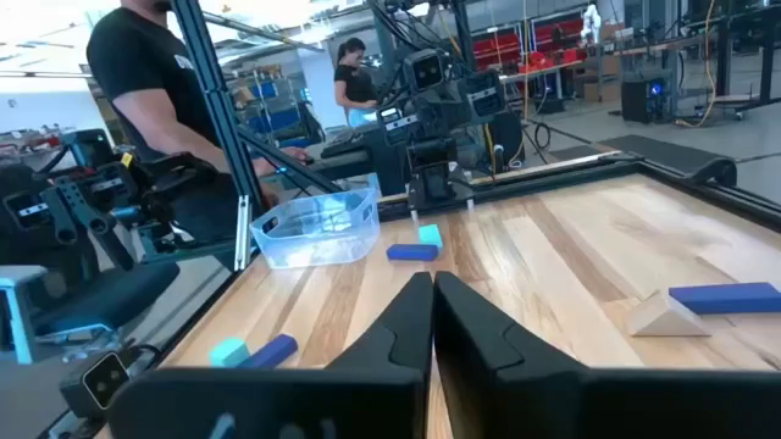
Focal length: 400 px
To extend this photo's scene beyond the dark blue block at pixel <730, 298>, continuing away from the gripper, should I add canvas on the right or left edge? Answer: Right.
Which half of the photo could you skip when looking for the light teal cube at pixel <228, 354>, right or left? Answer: Right.
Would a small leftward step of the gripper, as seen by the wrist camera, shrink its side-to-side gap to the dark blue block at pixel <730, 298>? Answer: No.
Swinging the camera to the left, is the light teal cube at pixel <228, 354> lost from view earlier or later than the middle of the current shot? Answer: Later.
